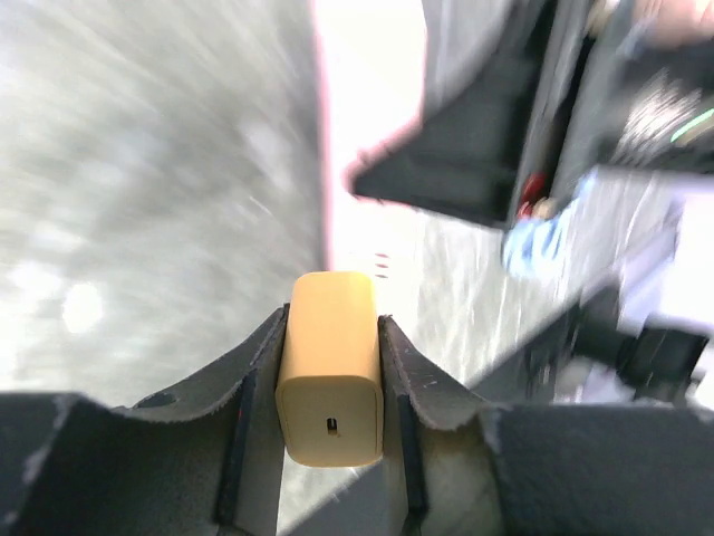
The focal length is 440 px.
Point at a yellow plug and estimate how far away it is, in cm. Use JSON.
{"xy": [328, 393], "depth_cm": 11.2}
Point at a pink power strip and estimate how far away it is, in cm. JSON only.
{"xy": [370, 39], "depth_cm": 28.1}
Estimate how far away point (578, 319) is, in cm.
53.6
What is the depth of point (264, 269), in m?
0.280
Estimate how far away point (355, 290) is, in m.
0.136
